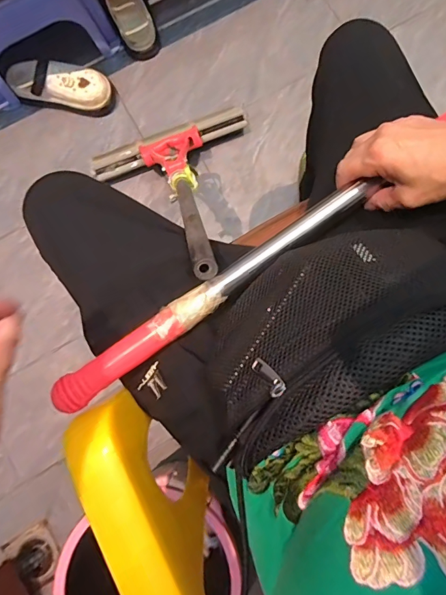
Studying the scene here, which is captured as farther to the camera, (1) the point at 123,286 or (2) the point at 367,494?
(1) the point at 123,286

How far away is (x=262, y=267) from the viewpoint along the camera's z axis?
0.38m

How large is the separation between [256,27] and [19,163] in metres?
0.73

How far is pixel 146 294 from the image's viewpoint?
401 mm

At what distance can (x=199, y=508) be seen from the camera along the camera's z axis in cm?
42.4

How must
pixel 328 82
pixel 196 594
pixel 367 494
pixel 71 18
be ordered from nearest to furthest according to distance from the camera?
pixel 367 494
pixel 196 594
pixel 328 82
pixel 71 18

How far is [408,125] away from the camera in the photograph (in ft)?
1.10

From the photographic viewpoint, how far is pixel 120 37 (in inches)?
40.12

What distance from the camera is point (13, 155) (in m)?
1.04

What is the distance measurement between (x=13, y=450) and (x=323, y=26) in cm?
132.0

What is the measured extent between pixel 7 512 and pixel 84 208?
2.742 ft

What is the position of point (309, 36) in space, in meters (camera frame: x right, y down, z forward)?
(0.244, -0.735, 1.067)

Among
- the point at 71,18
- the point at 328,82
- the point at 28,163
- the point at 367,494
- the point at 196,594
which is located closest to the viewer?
the point at 367,494

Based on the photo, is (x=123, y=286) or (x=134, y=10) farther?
(x=134, y=10)

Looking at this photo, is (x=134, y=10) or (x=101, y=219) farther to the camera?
(x=134, y=10)

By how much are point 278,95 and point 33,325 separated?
82.3 centimetres

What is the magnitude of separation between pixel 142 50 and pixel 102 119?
0.20 meters

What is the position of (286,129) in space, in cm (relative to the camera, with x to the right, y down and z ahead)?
(16.6, -44.0, 101.2)

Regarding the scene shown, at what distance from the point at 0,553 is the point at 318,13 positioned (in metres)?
1.52

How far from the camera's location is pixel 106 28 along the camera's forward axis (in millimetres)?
987

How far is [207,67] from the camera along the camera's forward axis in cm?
102.7

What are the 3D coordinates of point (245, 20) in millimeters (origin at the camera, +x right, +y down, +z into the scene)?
(64, -762, 1052)

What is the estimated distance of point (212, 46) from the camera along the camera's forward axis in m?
1.03
